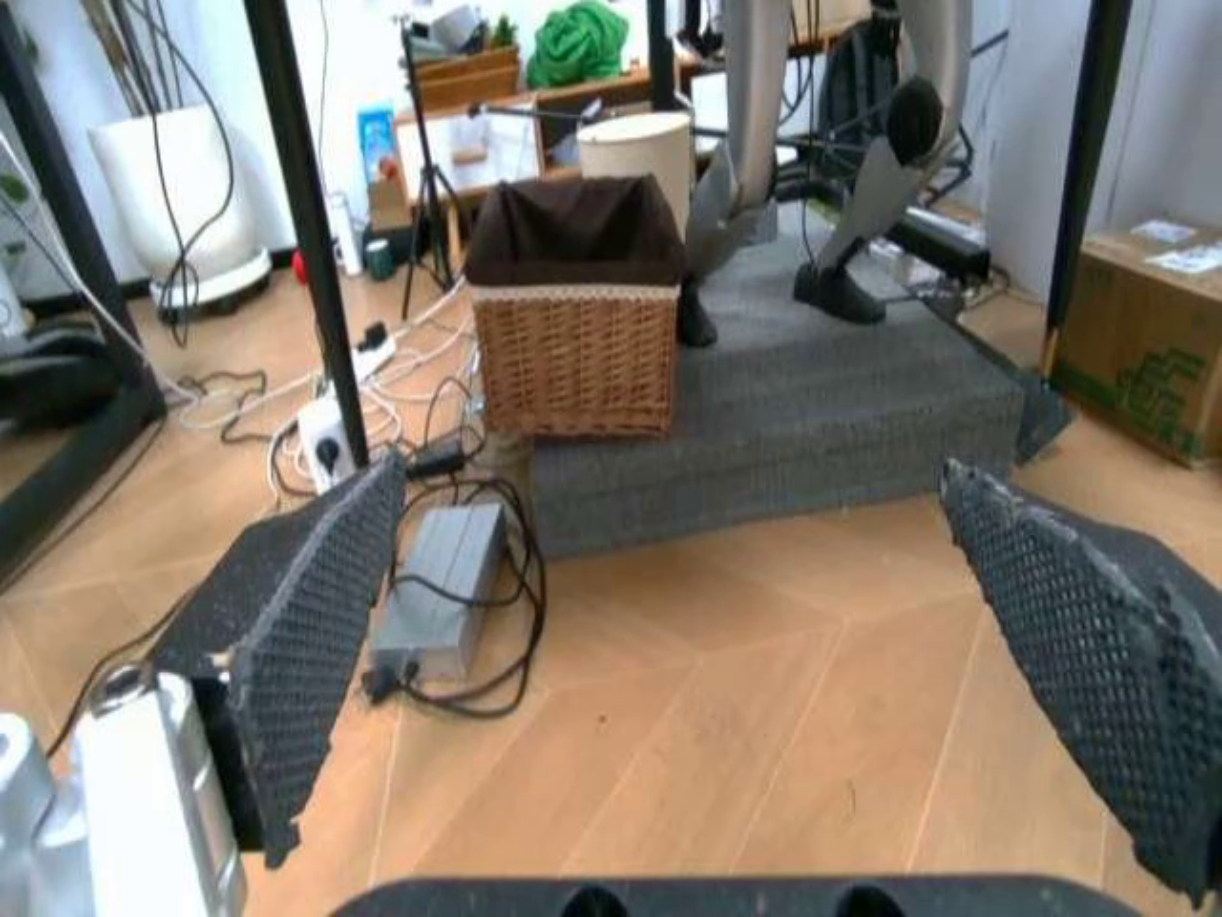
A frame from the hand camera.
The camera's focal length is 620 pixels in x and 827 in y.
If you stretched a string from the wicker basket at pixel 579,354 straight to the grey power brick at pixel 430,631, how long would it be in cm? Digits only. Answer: 36.5
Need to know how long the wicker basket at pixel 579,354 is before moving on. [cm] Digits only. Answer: 29.0
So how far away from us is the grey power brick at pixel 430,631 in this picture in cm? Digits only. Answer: 84.1
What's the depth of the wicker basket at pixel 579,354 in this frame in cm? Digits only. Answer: 92.1
